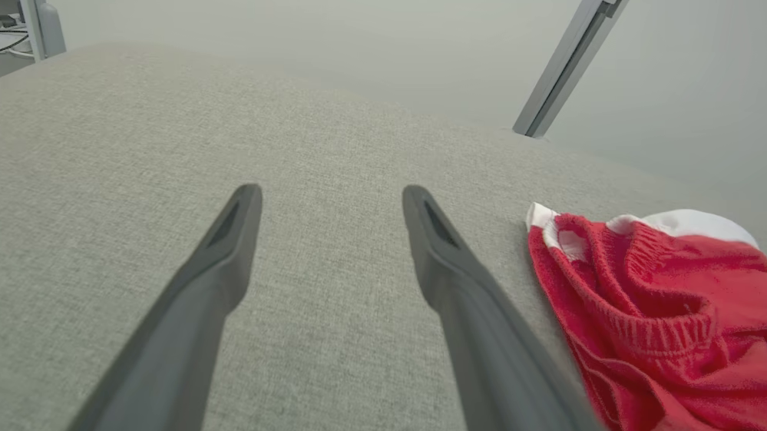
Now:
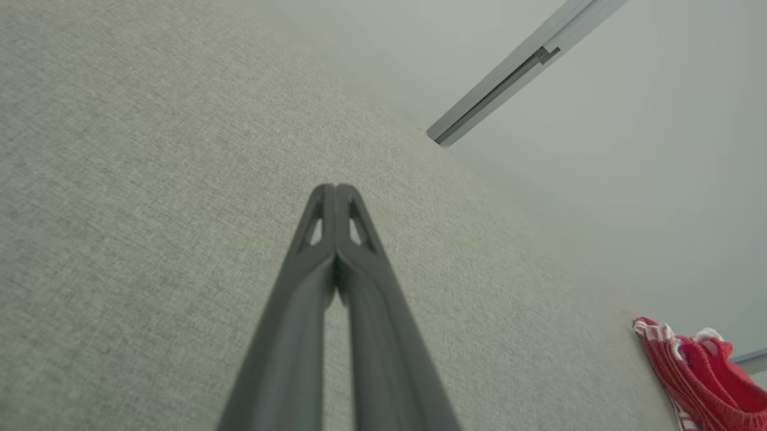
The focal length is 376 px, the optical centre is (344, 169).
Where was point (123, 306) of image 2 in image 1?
[284, 368]
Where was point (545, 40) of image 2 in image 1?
out of view
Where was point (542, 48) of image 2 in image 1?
[603, 2]
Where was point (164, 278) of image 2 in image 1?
[311, 334]
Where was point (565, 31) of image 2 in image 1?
out of view
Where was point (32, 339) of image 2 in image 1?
[220, 412]
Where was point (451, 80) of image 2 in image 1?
[518, 69]
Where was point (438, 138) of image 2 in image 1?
[528, 130]
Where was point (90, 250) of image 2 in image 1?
[245, 325]
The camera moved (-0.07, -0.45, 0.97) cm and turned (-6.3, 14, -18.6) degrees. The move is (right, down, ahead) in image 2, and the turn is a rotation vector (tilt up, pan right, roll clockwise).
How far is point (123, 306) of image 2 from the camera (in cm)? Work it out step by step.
Match in image 1: (284, 368)
Lens distortion: small
With the camera's turn undone = (284, 368) rotated by (6.3, -14, 18.6) degrees = (132, 288)
Shift in y = 288 − 306 = -18 px
Pixels from centre = 288 − 169 = 119 px
Depth = (focal length × move down − pixels from centre × move ahead) / shift = (376 × (-0.45) − 119 × 0.97) / (-18) = (-169.2 − 115.43) / (-18) = -284.63 / (-18) = 15.8 cm
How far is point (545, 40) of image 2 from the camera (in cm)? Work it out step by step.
Match in image 1: out of view, so can't triangulate
Depth by eye ≈ 62.6 cm
